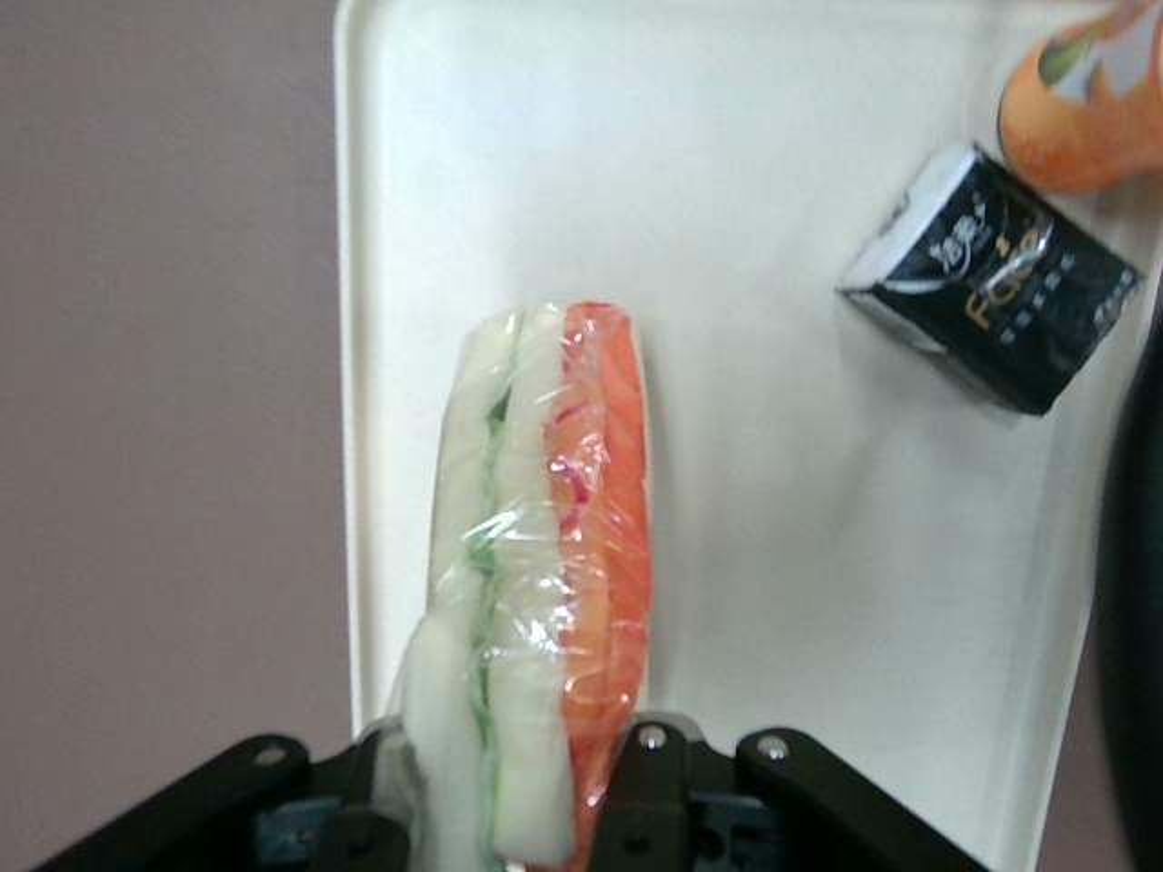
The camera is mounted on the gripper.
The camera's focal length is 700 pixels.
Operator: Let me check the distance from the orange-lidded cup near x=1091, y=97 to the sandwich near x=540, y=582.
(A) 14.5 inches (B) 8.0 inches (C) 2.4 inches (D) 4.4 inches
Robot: B
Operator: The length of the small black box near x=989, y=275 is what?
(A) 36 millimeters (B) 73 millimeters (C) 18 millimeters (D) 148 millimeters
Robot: B
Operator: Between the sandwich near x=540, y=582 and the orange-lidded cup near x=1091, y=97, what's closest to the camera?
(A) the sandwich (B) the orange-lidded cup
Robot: A
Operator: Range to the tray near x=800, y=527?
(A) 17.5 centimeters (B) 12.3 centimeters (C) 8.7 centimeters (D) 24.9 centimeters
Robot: D
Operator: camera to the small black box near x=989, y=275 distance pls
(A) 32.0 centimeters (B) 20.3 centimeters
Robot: B
